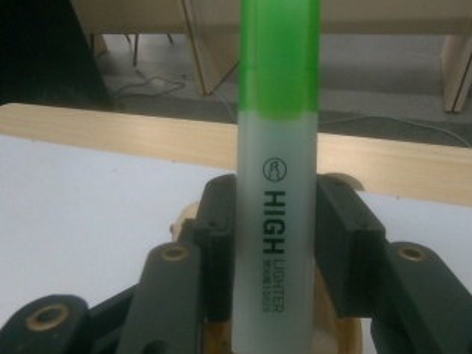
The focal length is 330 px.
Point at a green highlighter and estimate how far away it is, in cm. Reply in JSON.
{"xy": [275, 185], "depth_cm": 8.6}
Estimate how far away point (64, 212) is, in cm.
28.8
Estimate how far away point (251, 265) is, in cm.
8.7
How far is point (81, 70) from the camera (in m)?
1.240
